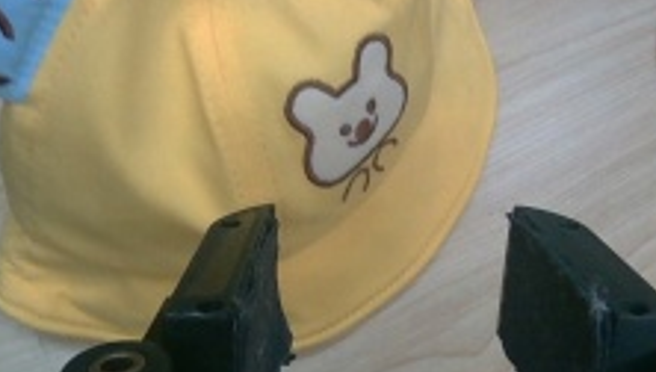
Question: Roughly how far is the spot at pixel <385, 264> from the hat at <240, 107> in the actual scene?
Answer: About 9.2 centimetres

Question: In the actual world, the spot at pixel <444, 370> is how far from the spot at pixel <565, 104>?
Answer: About 13.4 centimetres

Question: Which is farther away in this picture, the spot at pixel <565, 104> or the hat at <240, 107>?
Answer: The spot at pixel <565, 104>

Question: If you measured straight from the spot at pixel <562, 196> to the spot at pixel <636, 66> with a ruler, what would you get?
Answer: About 7.9 centimetres

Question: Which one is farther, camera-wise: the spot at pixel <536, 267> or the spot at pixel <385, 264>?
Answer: The spot at pixel <385, 264>

